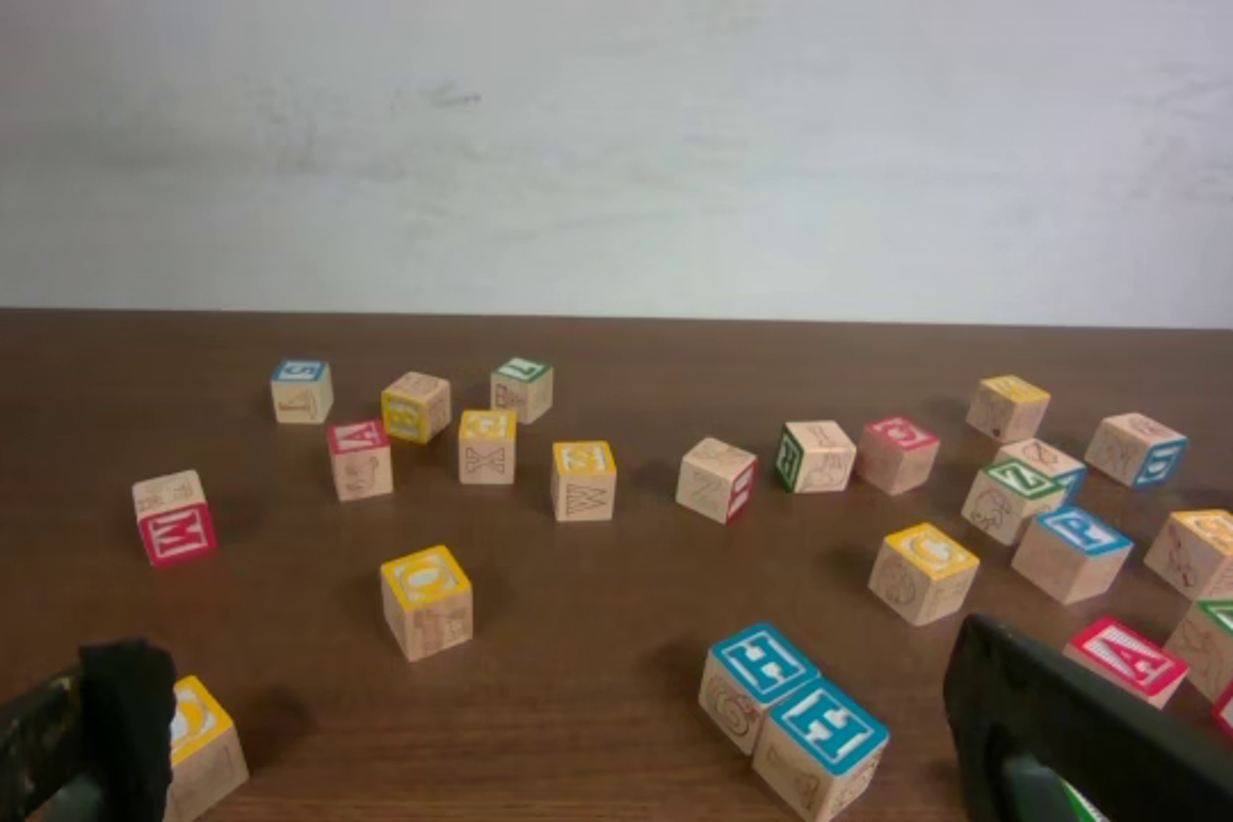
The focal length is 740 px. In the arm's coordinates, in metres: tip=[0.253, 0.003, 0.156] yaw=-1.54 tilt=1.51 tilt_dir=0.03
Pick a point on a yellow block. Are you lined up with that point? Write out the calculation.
Yellow block: pixel (428, 581)
Where the gripper would land, going straight down: below the picture
Gap right in the picture: about -0.041 m
Gap up in the picture: about 0.168 m
Picture right, in the arm's axes = (cos(yaw), sin(yaw)) = (cos(-1.54), sin(-1.54)) = (0.031, -1.000)
Picture up, in the arm's axes = (-sin(yaw), cos(yaw)) = (1.000, 0.031)
Move = gap right * picture right + gap up * picture up = -0.041 * (0.031, -1.000) + 0.168 * (1.000, 0.031) = (0.167, 0.046) m
New position = tip + move = (0.253, 0.003) + (0.167, 0.046) = (0.420, 0.049) m
Length of the move = sqrt(0.167^2 + 0.046^2) = 0.173 m
Lined up (within 0.02 m)? 0.173 >= 0.02, so no
